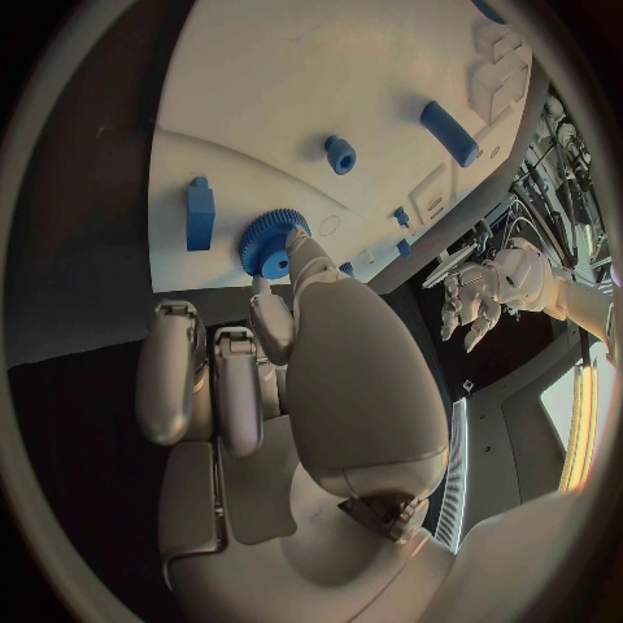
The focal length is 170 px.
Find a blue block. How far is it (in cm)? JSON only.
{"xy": [200, 208], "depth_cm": 6.3}
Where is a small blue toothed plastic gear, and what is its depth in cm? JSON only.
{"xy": [262, 245], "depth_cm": 12.4}
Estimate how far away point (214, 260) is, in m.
0.13
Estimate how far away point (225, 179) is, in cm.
7.9
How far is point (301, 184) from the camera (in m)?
0.11
